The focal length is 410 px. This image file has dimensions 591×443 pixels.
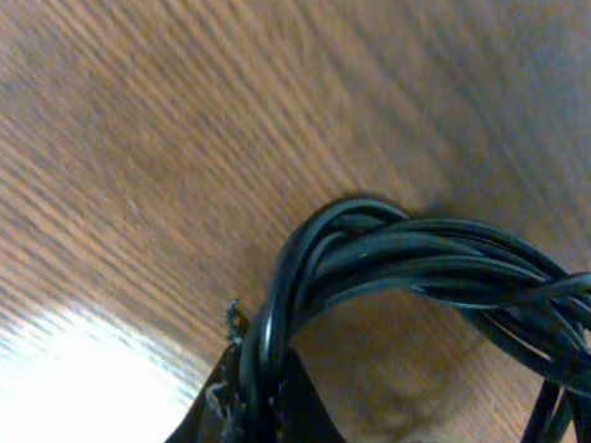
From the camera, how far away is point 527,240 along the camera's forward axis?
11.8 cm

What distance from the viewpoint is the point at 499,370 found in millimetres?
135

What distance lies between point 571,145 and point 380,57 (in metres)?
0.06

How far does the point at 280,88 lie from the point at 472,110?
0.153 ft

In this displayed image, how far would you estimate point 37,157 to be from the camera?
0.216 feet

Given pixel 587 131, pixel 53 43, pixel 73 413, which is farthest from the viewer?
pixel 587 131

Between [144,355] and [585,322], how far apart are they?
110 mm

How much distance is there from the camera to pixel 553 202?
11.6 centimetres

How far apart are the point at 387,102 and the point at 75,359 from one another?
8.3cm

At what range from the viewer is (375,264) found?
0.314ft

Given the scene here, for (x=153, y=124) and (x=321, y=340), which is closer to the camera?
(x=153, y=124)

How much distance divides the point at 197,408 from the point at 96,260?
3.4 cm

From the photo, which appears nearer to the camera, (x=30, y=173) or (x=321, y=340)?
(x=30, y=173)

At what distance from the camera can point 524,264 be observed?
0.11m

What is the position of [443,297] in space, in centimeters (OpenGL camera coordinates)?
(3.6, -1.9, -10.3)

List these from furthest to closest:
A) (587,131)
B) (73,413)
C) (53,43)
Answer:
1. (587,131)
2. (73,413)
3. (53,43)

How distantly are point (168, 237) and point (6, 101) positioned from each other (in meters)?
0.04

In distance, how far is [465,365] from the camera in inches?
5.02

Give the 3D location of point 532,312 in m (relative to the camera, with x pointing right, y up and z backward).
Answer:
(0.059, -0.023, -0.107)

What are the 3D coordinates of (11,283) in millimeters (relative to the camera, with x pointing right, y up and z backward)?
(-52, -11, -71)

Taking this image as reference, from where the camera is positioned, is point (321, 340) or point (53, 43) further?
point (321, 340)

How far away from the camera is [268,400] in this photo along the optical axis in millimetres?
78

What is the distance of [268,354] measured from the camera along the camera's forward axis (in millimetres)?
82
